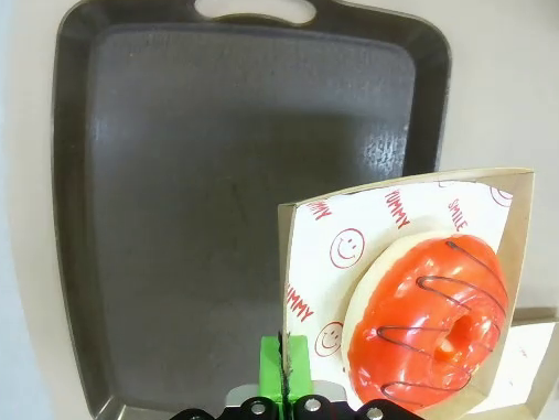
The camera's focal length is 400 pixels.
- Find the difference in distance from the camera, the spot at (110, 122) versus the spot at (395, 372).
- About 5.7 inches
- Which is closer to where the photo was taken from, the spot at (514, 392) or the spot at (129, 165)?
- The spot at (129, 165)
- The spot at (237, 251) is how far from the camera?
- About 12.8 inches
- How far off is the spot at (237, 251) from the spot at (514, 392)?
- About 14.3 inches
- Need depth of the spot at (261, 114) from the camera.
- About 11.8 inches
